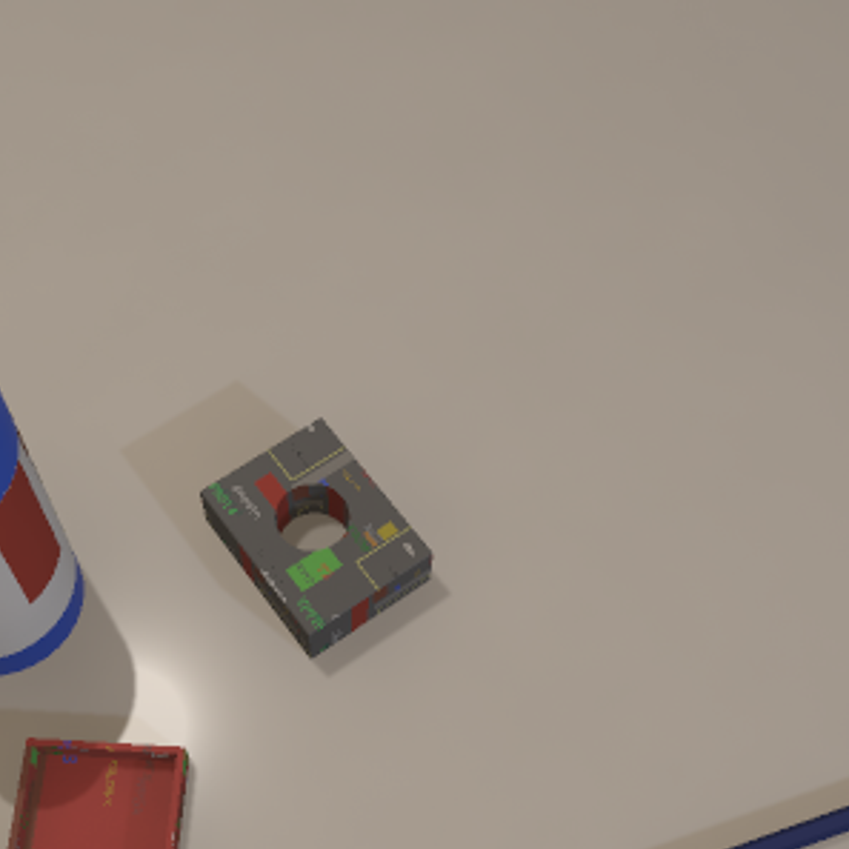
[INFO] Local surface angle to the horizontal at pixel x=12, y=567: 90 deg
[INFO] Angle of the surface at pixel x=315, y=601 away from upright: 90 deg
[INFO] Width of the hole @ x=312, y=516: 2.4 centimeters
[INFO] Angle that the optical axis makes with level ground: 59 deg
